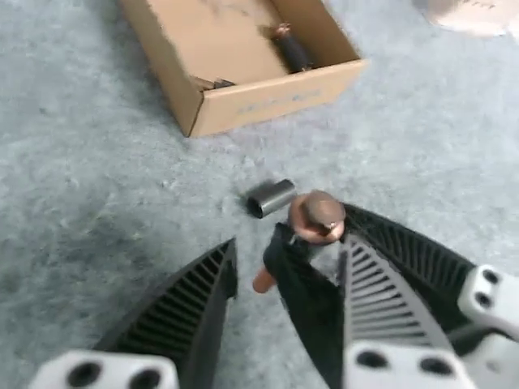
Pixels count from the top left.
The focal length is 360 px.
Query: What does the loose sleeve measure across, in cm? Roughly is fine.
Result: 2 cm
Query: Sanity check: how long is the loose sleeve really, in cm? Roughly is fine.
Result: 3 cm
